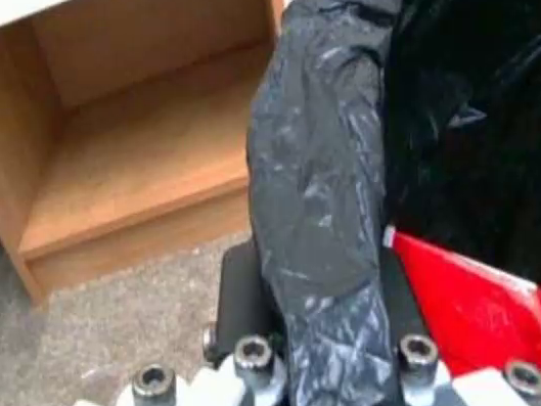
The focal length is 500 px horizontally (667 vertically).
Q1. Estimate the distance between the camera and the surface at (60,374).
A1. Around 57.7 centimeters.

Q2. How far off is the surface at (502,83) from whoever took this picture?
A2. Around 19.2 centimeters.

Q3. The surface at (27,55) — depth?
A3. Around 74.3 centimeters.

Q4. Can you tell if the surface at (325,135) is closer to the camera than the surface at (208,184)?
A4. Yes.

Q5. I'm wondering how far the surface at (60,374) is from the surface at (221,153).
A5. Around 28.5 centimeters.

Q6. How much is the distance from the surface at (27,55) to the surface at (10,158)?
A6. Around 15.7 centimeters.

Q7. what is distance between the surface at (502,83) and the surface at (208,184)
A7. Around 46.5 centimeters.

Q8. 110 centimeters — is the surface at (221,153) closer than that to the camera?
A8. Yes.

